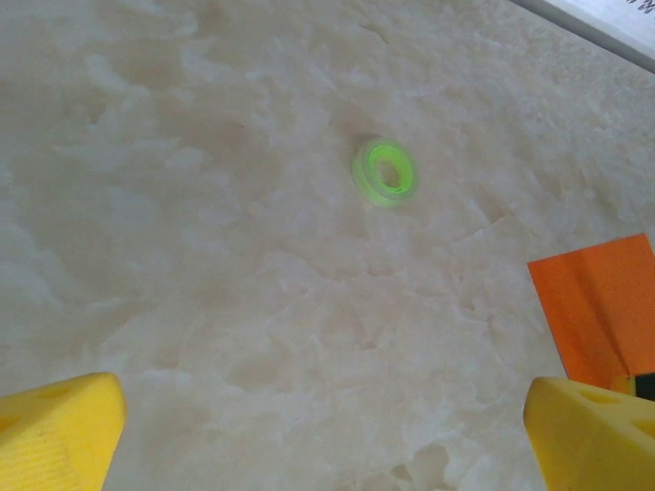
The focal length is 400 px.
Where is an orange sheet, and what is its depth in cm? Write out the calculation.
Pixel: (597, 291)
Endpoints: (588, 247), (621, 375)
Size in the image = √((621 - 588)² + (375 - 247)²) = 132 px
Real size ≈ 11.0 cm
Distance = focal length × real size / size in the image = 400 × 11.0 / 132 = 33.3 cm
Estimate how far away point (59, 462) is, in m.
0.074
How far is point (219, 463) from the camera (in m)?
0.183
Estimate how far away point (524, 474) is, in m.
0.257
